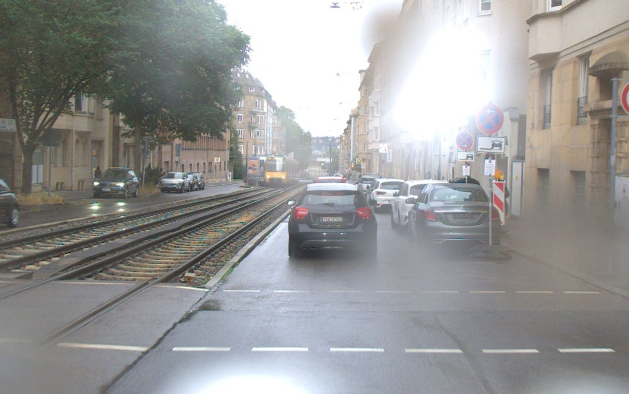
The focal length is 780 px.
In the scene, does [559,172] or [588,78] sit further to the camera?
[559,172]

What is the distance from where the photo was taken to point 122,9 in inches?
1298

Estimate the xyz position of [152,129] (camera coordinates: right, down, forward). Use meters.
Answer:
(-11.24, -4.45, 54.99)

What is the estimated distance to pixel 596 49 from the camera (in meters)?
19.5

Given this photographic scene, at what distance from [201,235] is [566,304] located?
14.1 m

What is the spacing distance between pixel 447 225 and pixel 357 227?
2.15 m

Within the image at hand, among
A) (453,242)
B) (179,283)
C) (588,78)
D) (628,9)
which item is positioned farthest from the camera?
(588,78)

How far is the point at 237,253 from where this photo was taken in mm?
16532

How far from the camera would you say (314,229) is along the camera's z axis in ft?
48.7

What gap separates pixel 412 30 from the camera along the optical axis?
6257 cm

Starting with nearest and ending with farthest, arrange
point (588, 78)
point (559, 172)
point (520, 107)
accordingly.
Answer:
1. point (588, 78)
2. point (559, 172)
3. point (520, 107)

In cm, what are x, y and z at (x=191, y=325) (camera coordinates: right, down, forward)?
(-128, 126, 824)

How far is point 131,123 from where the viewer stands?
55.8 meters

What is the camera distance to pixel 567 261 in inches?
537

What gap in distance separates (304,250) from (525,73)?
1896 cm

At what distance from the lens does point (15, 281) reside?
11.1 m

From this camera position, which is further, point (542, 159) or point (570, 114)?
point (542, 159)

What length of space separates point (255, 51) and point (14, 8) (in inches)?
1030

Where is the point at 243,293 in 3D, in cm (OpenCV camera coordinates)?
(-94, 122, 1052)

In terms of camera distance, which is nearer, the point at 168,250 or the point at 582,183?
the point at 168,250

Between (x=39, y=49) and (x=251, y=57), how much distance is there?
26.4 metres

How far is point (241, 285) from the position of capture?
11.5m

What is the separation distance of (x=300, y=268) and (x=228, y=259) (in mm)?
2194
